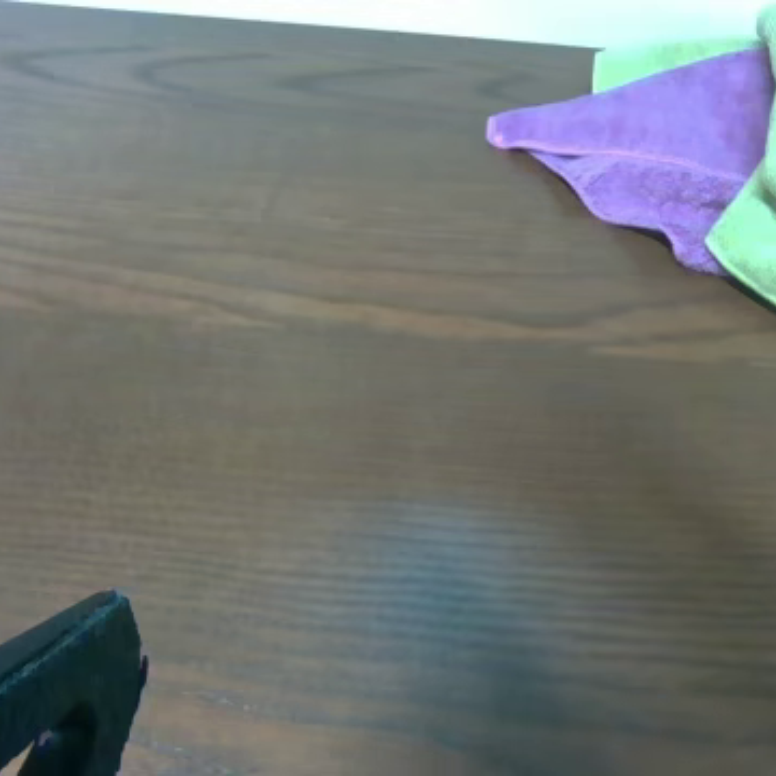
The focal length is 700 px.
<question>does the tool need to go right to center on the cloth at (652, 143)
Return a boolean.</question>
<answer>True</answer>
<question>How much approach distance remains between the fingertips and the cloth at (652, 143) in cm?</question>
<answer>33.8 cm</answer>
<question>image from the wrist: is it up or down to get on the cloth at (652, 143)</question>
<answer>Up</answer>
